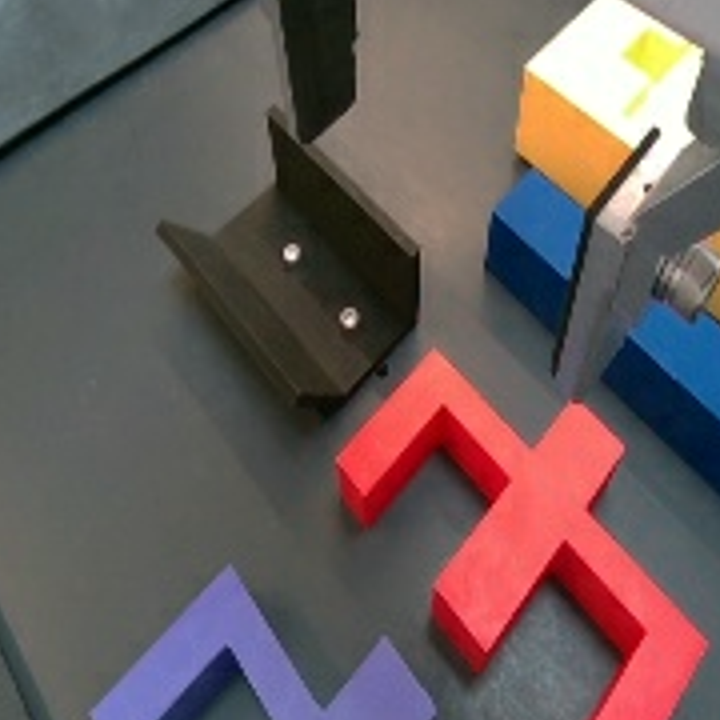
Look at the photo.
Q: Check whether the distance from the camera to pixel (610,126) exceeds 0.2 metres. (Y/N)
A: Y
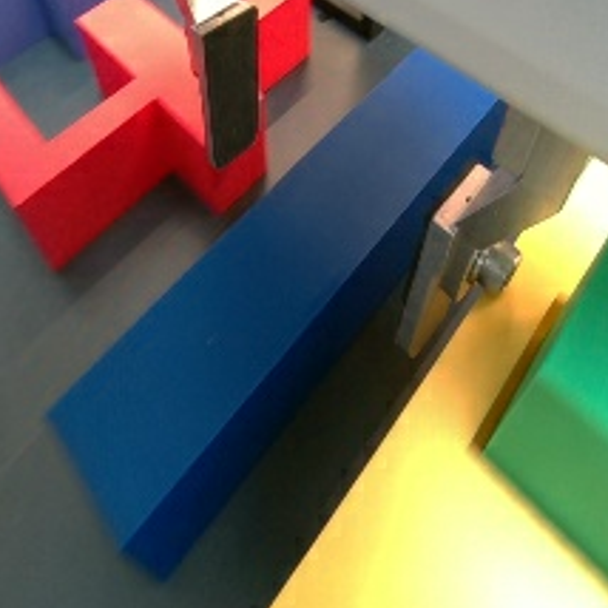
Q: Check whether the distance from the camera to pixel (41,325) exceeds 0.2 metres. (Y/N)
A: N
